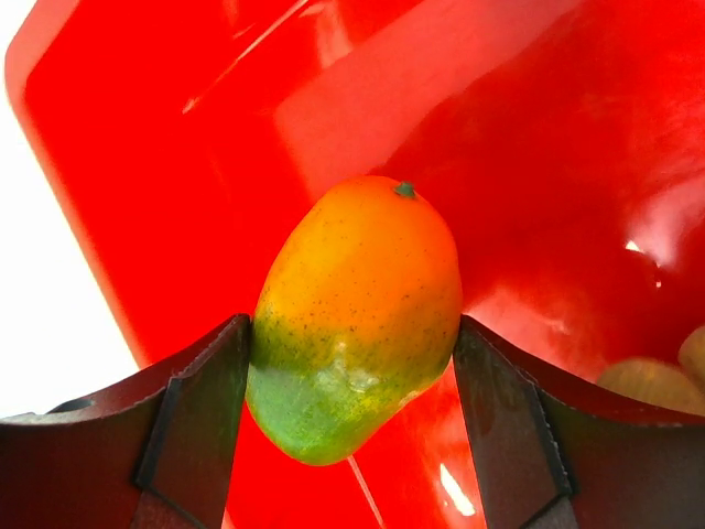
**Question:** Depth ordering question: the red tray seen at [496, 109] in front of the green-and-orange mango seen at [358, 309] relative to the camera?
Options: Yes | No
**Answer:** No

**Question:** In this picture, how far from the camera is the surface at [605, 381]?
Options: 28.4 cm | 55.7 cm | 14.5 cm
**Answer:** 14.5 cm

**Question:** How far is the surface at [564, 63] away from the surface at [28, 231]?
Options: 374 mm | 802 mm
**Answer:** 374 mm

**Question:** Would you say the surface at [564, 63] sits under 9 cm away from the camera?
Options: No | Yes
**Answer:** No

